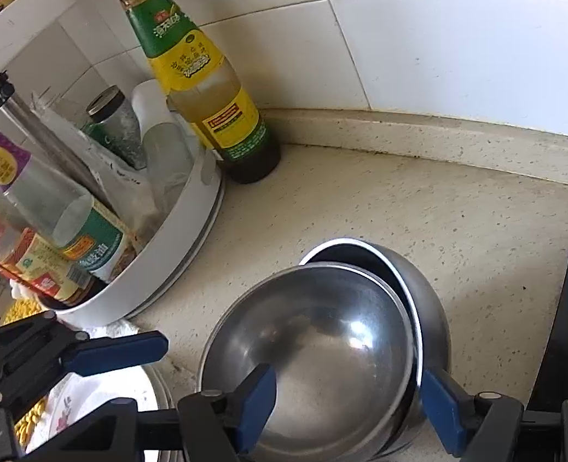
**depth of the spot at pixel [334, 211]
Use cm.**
38.0cm

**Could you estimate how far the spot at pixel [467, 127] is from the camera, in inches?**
12.5in

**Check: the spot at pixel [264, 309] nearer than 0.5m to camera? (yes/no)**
Yes

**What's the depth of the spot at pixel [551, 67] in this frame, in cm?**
23.1cm

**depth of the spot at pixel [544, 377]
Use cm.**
21.2cm

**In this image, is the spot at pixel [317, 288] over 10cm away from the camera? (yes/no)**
Yes

